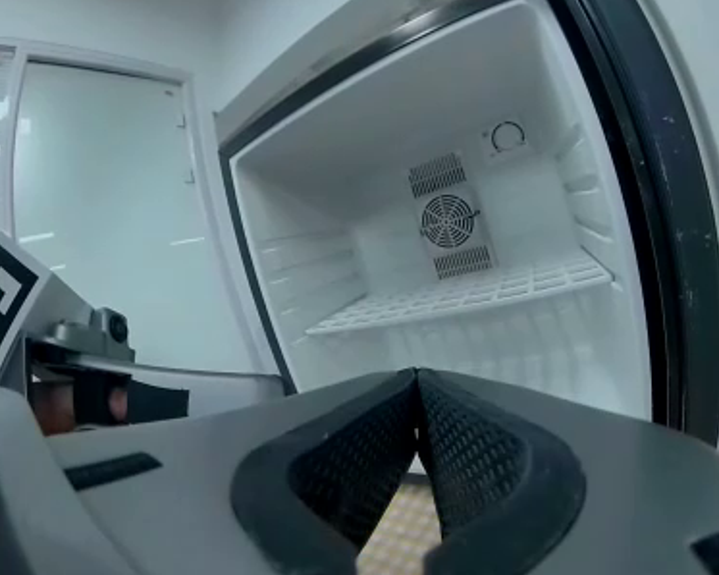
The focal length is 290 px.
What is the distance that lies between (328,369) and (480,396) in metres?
0.346

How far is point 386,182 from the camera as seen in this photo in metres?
0.455

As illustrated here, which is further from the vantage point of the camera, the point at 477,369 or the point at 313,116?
the point at 477,369

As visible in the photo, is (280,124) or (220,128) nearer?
(280,124)

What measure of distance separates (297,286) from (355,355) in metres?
0.147

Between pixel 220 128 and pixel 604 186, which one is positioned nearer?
pixel 604 186

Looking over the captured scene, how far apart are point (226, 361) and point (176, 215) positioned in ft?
2.613

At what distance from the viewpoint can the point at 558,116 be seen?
0.629 feet

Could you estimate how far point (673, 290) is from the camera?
108mm

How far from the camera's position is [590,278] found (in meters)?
0.202

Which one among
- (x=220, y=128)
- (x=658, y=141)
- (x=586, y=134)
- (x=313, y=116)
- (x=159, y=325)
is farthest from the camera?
(x=220, y=128)

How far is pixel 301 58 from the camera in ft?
4.137

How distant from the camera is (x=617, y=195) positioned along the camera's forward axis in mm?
142

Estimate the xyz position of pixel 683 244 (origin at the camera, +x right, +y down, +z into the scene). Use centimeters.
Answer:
(16.4, -1.4, 9.3)

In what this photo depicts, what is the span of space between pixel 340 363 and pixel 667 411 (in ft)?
1.253

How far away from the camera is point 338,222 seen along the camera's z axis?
1.590 feet

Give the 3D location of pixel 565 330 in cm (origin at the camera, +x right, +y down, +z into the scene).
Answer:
(29.4, 7.5, 36.2)

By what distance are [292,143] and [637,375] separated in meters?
0.413

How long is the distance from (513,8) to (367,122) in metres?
0.199

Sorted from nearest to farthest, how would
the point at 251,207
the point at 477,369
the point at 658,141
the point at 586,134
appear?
the point at 658,141 → the point at 586,134 → the point at 251,207 → the point at 477,369

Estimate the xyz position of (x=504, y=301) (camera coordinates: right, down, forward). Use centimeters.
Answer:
(12.8, 1.7, 24.3)

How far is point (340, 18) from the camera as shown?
102.3 cm

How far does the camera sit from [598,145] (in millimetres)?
139
